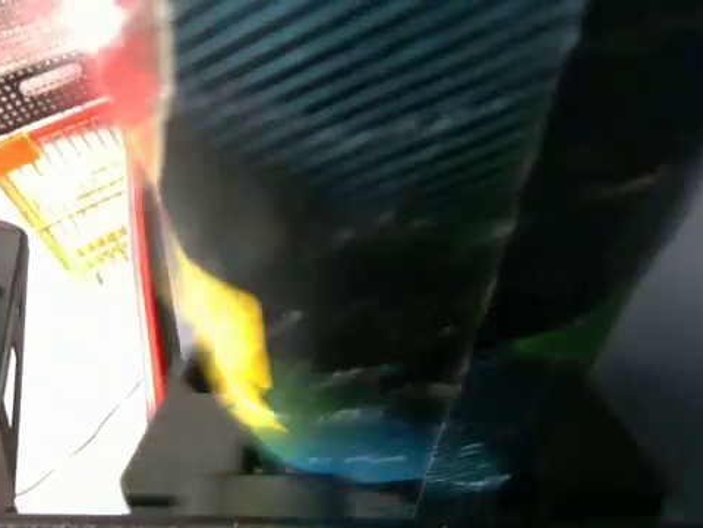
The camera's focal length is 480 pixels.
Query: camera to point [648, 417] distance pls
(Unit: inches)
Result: 7.6 inches.
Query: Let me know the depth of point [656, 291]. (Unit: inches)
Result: Looks like 9.0 inches.
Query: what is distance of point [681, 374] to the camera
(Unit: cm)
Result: Depth: 20.2 centimetres.
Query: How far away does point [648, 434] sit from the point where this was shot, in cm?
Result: Approximately 18.9 centimetres.
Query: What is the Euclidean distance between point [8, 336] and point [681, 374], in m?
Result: They're about 0.450 metres apart.
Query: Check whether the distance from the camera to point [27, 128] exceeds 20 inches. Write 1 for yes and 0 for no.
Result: 1
